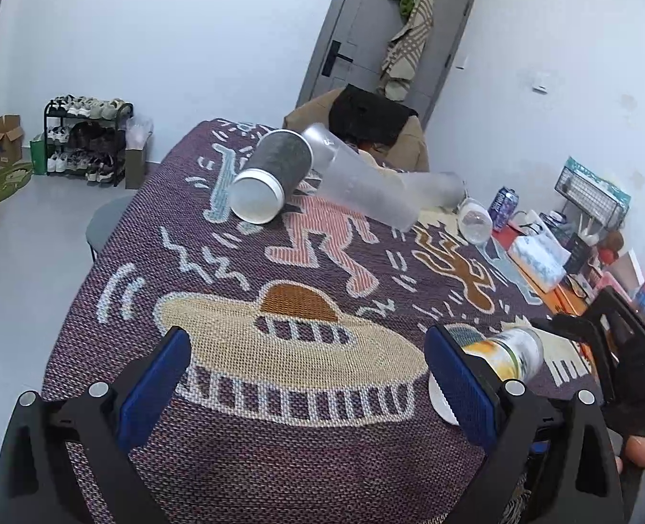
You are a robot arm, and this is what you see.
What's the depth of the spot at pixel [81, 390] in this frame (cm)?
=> 11.6 cm
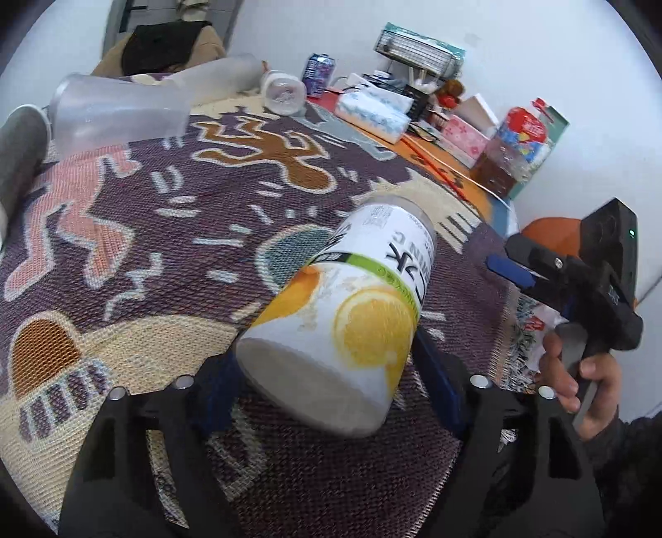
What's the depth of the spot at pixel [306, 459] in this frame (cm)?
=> 9.5 cm
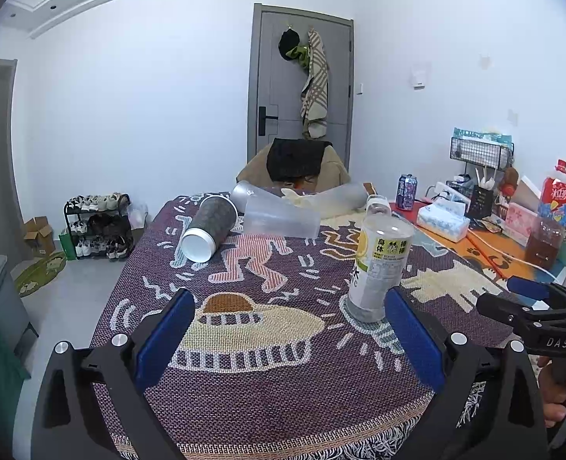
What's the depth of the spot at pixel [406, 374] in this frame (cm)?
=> 20.8 cm
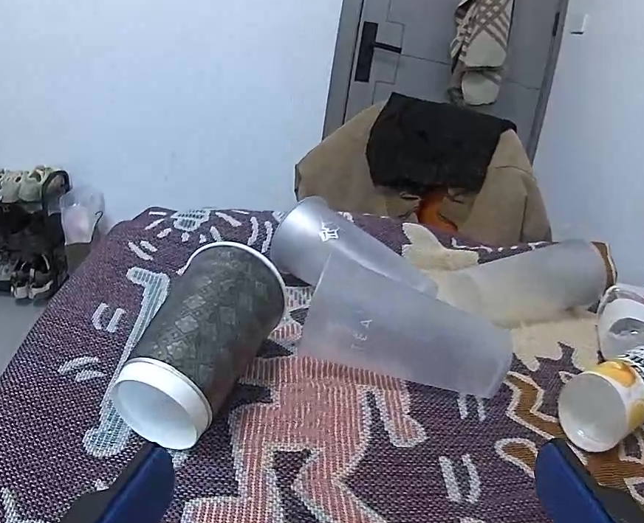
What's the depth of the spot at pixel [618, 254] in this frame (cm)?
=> 125.4 cm
